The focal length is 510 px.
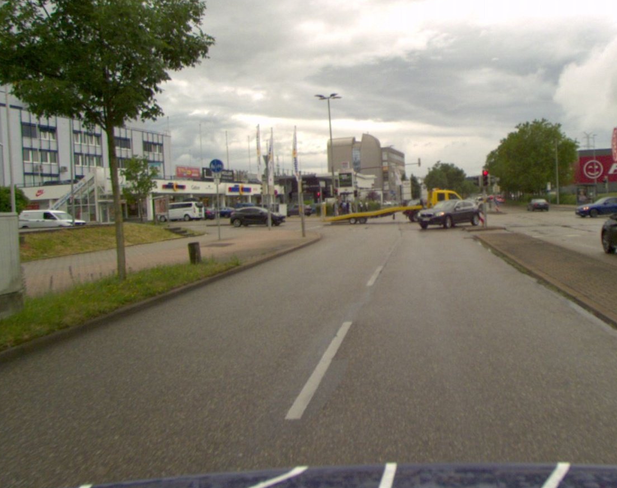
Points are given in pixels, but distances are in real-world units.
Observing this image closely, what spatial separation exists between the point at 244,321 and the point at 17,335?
2696 mm

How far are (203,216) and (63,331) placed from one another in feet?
164

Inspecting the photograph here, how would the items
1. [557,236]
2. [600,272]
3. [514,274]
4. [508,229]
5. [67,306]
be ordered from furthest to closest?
[508,229] > [557,236] > [514,274] > [600,272] > [67,306]

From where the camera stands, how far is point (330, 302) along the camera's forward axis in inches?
351

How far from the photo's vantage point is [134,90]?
8714 millimetres

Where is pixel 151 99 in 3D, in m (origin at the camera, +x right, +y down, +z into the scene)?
(-2.61, -2.52, 9.26)

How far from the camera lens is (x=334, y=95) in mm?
40161

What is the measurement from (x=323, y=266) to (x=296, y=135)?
43453mm

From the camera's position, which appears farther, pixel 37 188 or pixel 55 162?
pixel 55 162

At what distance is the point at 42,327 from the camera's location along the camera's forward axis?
698cm

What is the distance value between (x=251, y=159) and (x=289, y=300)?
71.7m

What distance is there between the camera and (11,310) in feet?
23.6

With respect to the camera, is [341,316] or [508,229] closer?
[341,316]

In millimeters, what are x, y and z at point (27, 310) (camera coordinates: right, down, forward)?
(-3742, 876, 7848)

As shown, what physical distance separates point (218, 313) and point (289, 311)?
115cm

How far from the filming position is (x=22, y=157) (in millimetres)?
66093

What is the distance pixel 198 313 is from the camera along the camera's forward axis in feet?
28.1

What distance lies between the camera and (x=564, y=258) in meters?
12.2

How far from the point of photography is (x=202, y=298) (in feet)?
32.8

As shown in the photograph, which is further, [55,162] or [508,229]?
[55,162]

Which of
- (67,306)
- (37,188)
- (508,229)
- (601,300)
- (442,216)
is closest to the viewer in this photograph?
(601,300)

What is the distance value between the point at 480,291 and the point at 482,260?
4584 mm

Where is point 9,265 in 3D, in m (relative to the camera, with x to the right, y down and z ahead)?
(-3.64, 0.23, 7.17)
